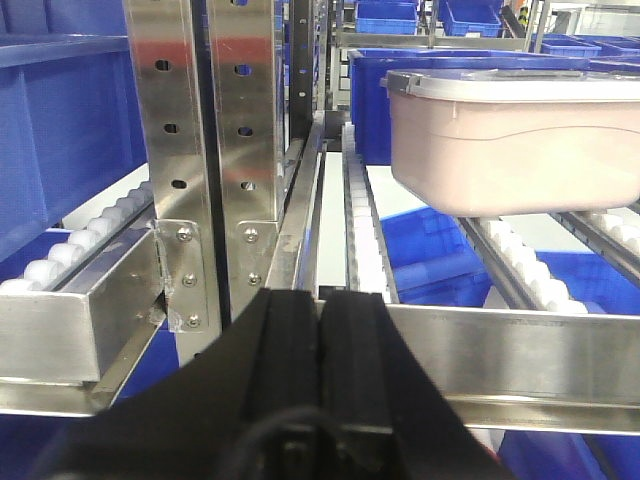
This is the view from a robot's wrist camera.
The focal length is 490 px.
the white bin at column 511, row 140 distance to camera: 524 mm.
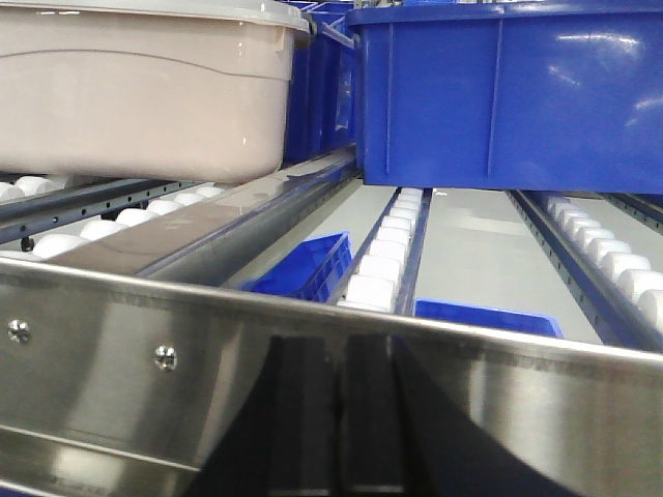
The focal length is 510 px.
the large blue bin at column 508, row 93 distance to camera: 479 mm.
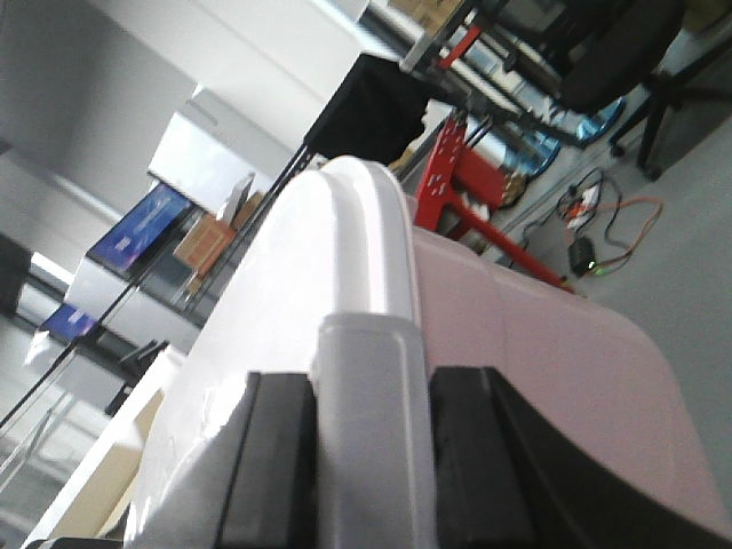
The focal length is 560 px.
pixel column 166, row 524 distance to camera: 73 mm.
